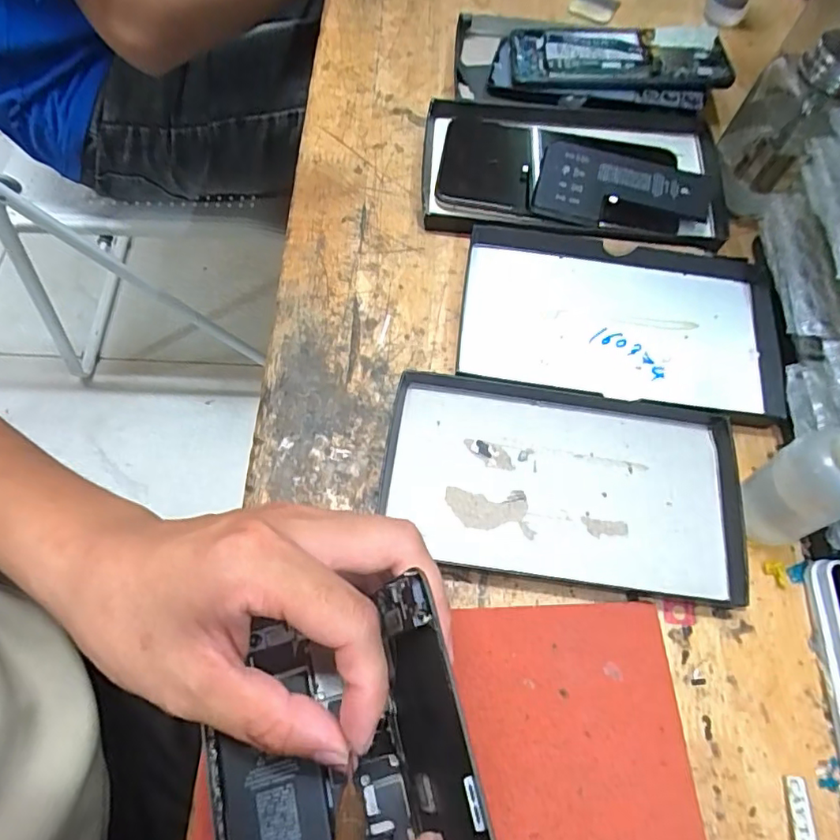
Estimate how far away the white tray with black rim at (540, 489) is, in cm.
28.2
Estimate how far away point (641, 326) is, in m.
0.310
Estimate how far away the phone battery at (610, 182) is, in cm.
34.4
